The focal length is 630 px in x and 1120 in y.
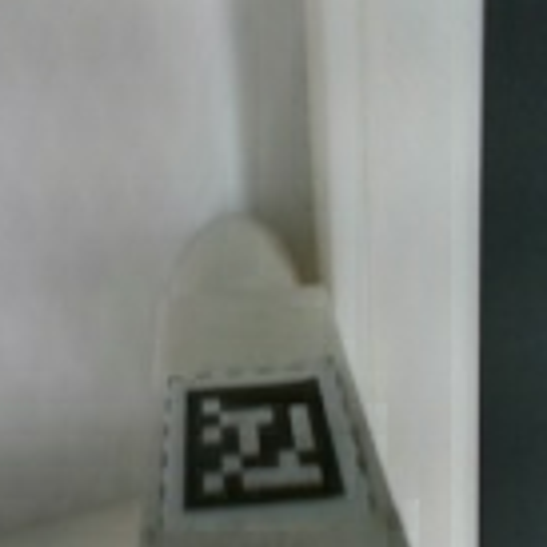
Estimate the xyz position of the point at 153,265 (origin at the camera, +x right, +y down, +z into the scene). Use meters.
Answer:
(-0.027, -0.001, 0.143)

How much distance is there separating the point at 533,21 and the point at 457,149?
0.131 feet

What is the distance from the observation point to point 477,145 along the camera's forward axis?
0.392 feet

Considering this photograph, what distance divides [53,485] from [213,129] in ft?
0.20

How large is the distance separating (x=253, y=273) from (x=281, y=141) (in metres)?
0.02

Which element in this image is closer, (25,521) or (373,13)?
(373,13)

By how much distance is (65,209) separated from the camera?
0.454 feet

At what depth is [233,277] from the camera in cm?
13.4

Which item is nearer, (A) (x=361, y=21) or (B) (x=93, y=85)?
(A) (x=361, y=21)

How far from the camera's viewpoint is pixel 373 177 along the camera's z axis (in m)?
0.12

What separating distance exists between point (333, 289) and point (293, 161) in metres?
0.03

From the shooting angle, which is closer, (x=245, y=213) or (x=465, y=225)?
(x=465, y=225)

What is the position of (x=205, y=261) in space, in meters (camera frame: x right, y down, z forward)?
(-0.015, -0.001, 0.137)

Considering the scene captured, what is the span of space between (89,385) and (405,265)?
2.92 inches

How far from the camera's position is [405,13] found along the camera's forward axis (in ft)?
0.37

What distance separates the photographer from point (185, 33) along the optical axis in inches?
5.30

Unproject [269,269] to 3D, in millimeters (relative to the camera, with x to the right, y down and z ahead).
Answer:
(-1, 0, 134)

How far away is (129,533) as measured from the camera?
14.2cm

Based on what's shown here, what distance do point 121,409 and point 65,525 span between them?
2.0cm

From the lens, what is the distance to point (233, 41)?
13.6cm

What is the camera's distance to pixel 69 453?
0.487 feet
